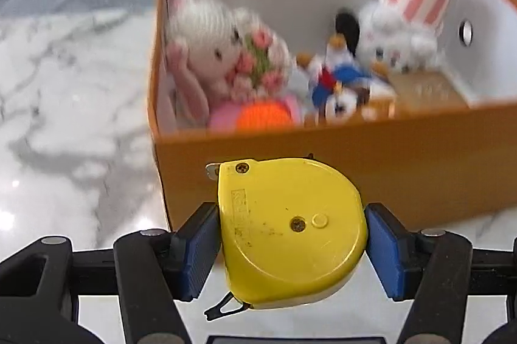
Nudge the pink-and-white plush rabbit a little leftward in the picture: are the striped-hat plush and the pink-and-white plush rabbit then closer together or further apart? further apart
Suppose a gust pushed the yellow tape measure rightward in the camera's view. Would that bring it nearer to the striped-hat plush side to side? yes
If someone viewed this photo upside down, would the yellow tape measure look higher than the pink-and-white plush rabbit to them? yes
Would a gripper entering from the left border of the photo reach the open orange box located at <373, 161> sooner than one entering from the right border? no
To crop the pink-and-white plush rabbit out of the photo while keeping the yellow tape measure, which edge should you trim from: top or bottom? top
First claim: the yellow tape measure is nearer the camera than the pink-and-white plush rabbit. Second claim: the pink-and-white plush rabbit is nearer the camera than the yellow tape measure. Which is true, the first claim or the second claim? the first claim
